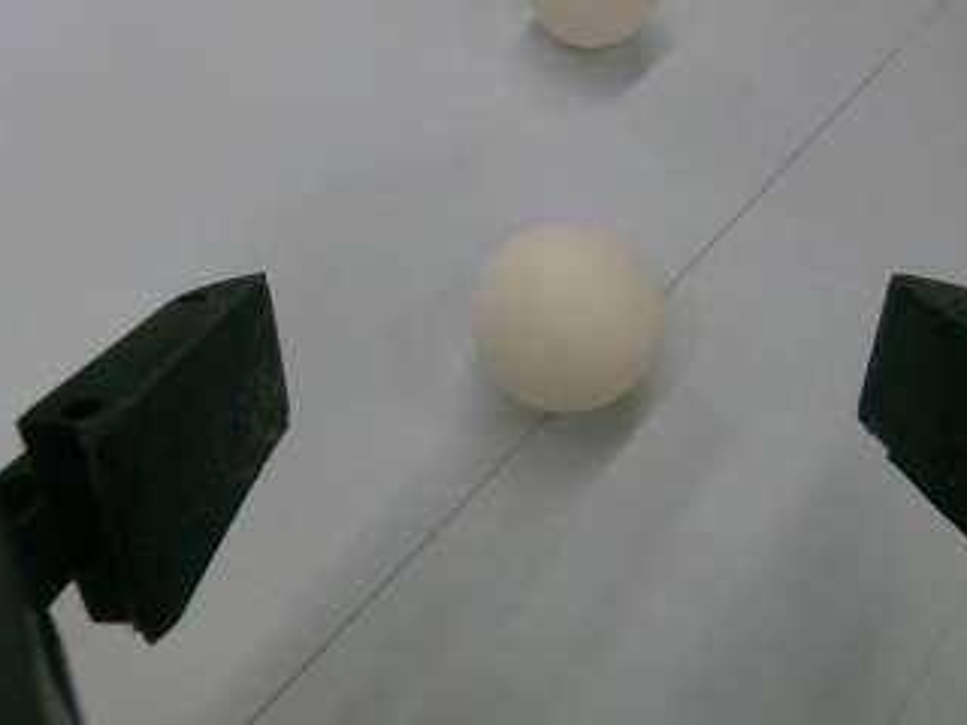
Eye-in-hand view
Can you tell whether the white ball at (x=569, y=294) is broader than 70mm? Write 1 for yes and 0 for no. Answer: 0
